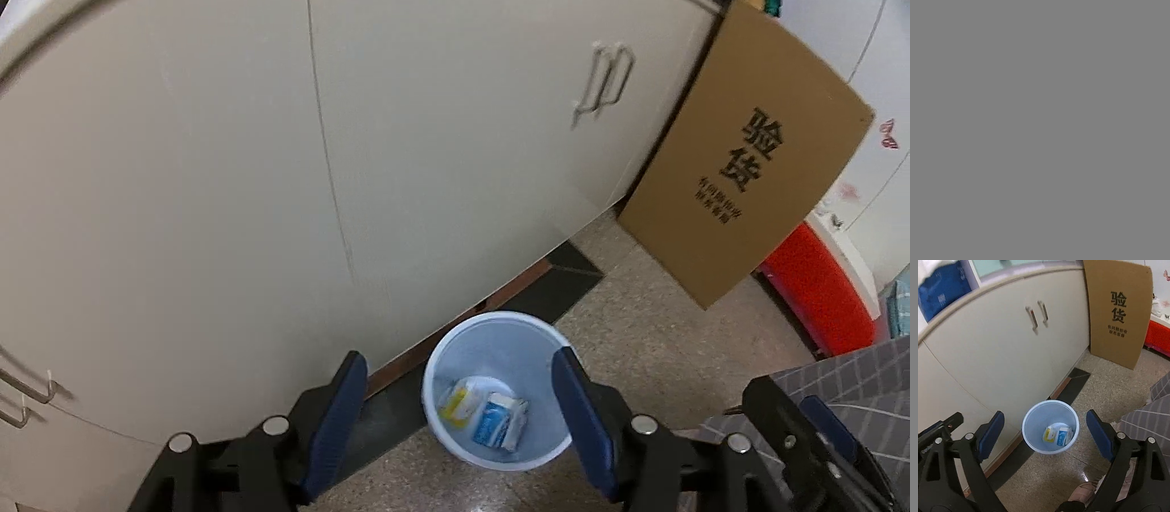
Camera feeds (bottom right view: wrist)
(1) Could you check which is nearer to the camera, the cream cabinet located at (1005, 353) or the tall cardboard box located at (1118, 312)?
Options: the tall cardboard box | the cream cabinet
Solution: the cream cabinet
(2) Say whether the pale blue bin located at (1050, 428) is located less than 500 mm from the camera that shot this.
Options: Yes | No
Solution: No
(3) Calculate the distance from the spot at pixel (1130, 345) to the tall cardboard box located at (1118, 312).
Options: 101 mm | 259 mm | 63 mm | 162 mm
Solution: 259 mm
